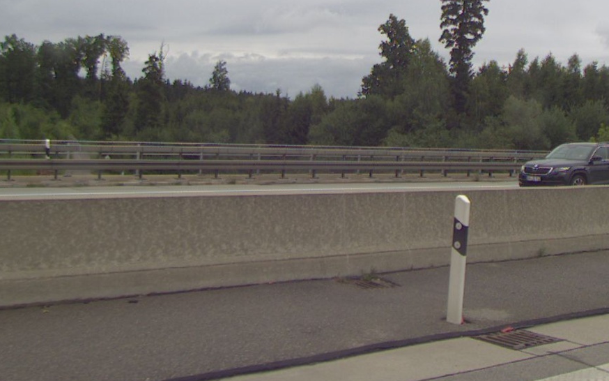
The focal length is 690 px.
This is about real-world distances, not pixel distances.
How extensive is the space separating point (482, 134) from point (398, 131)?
8.36 meters

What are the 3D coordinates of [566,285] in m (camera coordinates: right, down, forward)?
(2.80, 0.97, 7.34)

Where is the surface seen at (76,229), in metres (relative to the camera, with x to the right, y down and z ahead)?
(-2.05, 0.33, 6.30)

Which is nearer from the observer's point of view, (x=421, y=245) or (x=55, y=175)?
(x=421, y=245)

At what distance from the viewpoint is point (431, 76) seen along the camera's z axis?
238ft

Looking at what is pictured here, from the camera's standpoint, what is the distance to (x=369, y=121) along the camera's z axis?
74204mm

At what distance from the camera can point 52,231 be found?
621 centimetres

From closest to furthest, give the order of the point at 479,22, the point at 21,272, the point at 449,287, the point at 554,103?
the point at 21,272, the point at 449,287, the point at 554,103, the point at 479,22

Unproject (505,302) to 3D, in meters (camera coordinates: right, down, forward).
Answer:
(1.92, 1.02, 6.58)

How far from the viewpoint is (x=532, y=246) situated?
9270 millimetres

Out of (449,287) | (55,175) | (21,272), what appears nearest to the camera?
(21,272)

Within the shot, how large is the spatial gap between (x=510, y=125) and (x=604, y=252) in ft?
187

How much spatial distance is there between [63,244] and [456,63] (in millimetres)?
76112

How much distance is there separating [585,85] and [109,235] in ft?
262

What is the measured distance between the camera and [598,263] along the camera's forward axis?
858 centimetres

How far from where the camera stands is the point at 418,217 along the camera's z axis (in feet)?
27.3

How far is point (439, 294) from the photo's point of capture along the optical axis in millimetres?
5979

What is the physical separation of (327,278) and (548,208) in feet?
12.4

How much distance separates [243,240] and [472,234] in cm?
326

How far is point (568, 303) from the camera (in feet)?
22.0

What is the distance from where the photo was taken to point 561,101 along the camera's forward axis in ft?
252

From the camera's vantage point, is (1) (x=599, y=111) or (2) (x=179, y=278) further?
(1) (x=599, y=111)

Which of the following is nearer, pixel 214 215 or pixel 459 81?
pixel 214 215
